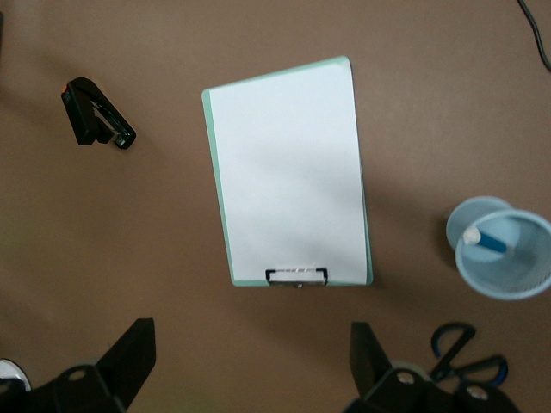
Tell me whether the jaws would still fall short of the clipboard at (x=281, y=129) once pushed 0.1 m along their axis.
yes
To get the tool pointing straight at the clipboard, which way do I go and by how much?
right: 0.020 m and up: 0.134 m
